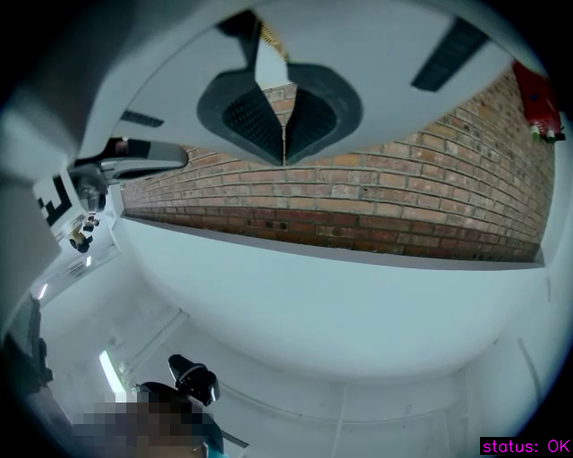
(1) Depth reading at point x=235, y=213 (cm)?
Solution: 68.2
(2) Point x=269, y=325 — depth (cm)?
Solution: 77.6
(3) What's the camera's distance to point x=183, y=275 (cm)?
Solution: 96.0
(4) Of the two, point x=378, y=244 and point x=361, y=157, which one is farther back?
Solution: point x=378, y=244
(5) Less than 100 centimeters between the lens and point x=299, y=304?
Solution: yes
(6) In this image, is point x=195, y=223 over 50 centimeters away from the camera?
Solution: yes
